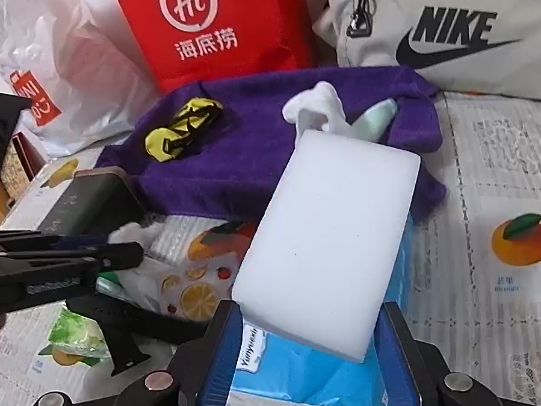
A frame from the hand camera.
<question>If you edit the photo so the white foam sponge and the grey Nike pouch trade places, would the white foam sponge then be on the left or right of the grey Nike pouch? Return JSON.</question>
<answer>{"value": "right"}</answer>
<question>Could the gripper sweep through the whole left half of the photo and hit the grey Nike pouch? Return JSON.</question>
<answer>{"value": "no"}</answer>
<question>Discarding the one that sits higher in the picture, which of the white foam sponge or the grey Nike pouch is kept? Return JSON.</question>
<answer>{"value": "the white foam sponge"}</answer>
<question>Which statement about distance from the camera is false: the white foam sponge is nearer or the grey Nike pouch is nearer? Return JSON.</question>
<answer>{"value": "the grey Nike pouch is nearer"}</answer>
